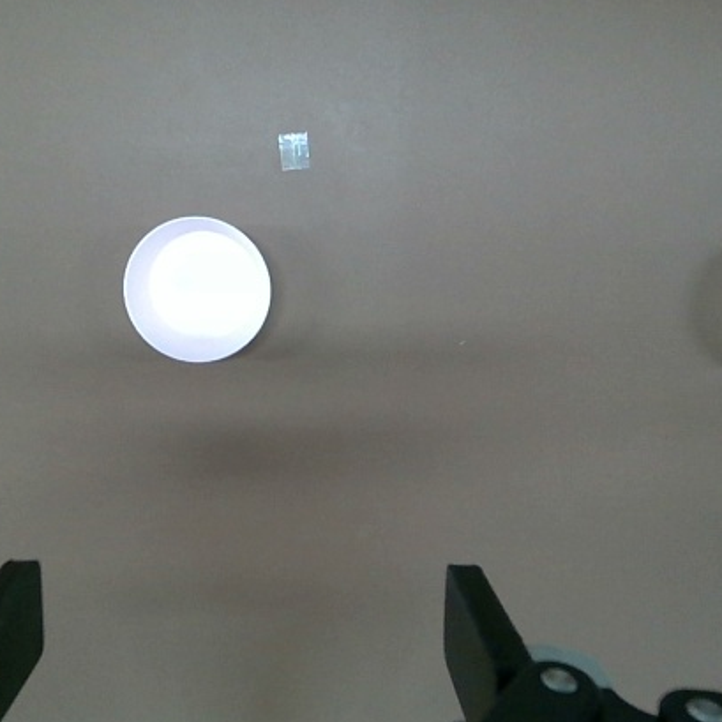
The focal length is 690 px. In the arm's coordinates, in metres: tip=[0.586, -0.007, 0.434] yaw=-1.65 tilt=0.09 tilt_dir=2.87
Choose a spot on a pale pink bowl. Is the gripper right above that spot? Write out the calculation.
Pale pink bowl: at (196, 288)
Going straight down, the gripper lands at: (286, 299)
Gap right in the image ~ -0.078 m
Gap up in the image ~ 0.012 m
Image right, in the arm's axes = (cos(yaw), sin(yaw)) = (cos(-1.65), sin(-1.65)) = (-0.079, -0.997)
Image up, in the arm's axes = (-sin(yaw), cos(yaw)) = (0.997, -0.079)
Move = gap right * image right + gap up * image up = -0.078 * (-0.079, -0.997) + 0.012 * (0.997, -0.079) = (0.018, 0.077) m
Goal = tip + move = (0.586, -0.007) + (0.018, 0.077) = (0.604, 0.070) m
Length of the move = sqrt(0.018**2 + 0.077**2) = 0.079 m
Lined up (within 0.02 m)? 0.079 >= 0.02, so no
